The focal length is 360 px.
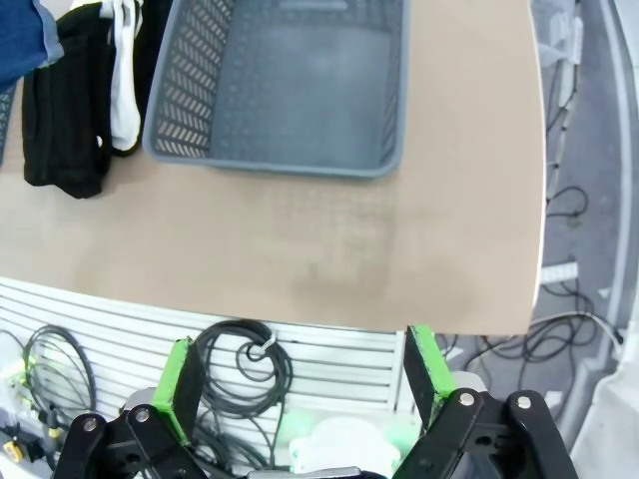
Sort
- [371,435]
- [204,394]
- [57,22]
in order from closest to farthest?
1. [57,22]
2. [371,435]
3. [204,394]

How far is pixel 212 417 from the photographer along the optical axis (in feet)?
1.931

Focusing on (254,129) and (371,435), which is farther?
(371,435)

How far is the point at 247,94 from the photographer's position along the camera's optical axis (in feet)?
1.303

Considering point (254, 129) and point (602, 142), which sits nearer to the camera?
point (254, 129)

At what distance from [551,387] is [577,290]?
0.424 metres

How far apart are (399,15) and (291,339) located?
0.474m

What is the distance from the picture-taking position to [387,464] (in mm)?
519

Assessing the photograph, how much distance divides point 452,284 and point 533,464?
337 mm

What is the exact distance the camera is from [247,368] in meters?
0.569

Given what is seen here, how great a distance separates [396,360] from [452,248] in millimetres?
241

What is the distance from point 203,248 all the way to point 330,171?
0.715 ft

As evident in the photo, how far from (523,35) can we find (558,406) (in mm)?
1524

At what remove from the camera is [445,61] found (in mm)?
371

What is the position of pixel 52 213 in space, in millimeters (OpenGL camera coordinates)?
(-409, 53, -449)

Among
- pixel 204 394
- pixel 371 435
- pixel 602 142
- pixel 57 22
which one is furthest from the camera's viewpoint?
pixel 602 142

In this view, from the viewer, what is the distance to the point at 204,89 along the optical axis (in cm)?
37.1

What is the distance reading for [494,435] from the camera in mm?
85

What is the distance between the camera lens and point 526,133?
0.367 m

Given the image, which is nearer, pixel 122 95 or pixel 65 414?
pixel 122 95

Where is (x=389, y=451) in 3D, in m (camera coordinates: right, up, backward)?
(0.117, -0.340, -0.534)

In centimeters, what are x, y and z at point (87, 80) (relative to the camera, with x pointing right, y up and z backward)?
(-27.7, 20.0, -33.8)

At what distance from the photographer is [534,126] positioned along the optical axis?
364mm
